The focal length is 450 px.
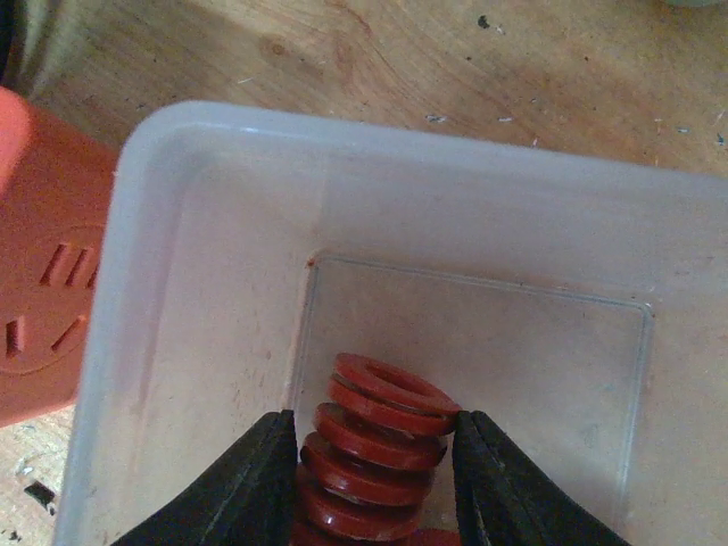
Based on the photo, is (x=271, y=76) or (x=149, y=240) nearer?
(x=149, y=240)

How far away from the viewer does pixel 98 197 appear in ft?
0.265

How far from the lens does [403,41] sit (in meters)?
0.118

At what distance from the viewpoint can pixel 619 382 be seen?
0.372 feet

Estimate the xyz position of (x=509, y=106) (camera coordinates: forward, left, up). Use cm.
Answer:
(11.7, -3.6, 4.6)

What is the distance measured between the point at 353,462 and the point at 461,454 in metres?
0.021

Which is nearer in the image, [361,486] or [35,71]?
[361,486]

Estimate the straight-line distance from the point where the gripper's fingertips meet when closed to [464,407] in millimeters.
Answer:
31

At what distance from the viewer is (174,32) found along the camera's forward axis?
0.121 metres

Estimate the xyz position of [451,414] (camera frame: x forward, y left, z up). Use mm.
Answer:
(89, -16, -27)

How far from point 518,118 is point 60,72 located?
0.126 meters

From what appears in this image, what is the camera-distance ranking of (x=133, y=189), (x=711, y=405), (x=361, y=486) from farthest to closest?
(x=711, y=405) > (x=361, y=486) > (x=133, y=189)

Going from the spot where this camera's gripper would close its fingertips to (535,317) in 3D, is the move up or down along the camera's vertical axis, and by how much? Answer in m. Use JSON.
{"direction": "up", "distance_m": 0.023}

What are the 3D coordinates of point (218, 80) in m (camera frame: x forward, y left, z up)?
(0.120, 0.042, 0.054)

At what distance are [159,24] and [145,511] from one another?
0.121m

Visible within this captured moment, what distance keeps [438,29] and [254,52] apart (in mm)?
50

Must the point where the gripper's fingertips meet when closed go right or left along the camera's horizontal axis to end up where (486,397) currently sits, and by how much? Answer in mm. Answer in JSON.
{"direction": "right", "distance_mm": 29}

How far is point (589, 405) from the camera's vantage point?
0.114 m

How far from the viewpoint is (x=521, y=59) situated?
0.384 ft

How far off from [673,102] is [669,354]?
66mm

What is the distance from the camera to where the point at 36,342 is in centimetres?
8.2

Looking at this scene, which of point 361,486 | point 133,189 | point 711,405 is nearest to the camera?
point 133,189

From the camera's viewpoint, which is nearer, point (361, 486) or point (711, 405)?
point (361, 486)

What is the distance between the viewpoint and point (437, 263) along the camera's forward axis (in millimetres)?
113

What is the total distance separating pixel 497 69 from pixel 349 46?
0.132 ft

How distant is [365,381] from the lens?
0.090m

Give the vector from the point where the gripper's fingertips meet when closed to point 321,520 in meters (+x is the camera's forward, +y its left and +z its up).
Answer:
(-0.015, 0.010, -0.011)
